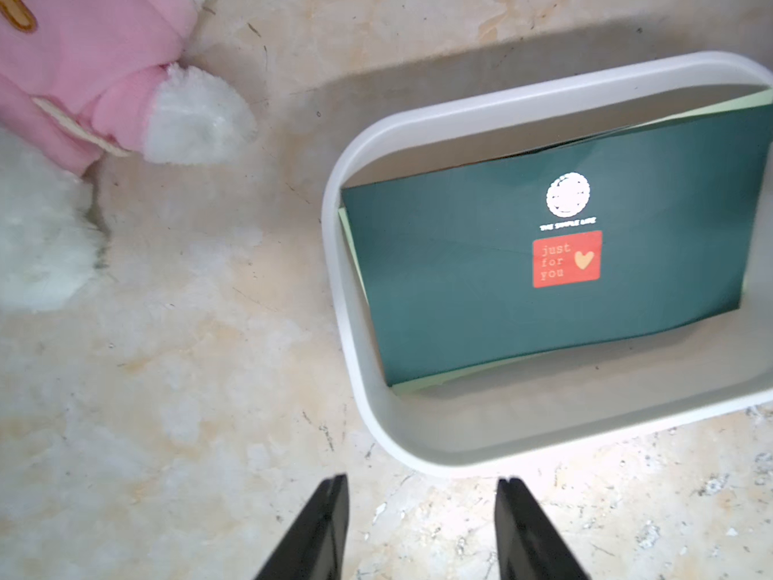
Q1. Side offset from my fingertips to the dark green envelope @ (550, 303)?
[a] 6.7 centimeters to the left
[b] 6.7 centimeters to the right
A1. [b] 6.7 centimeters to the right

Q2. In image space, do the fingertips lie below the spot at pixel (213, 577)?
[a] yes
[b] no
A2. [b] no

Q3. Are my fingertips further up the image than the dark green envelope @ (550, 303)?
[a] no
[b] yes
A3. [a] no

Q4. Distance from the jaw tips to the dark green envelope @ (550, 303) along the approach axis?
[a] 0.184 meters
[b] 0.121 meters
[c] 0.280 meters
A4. [b] 0.121 meters

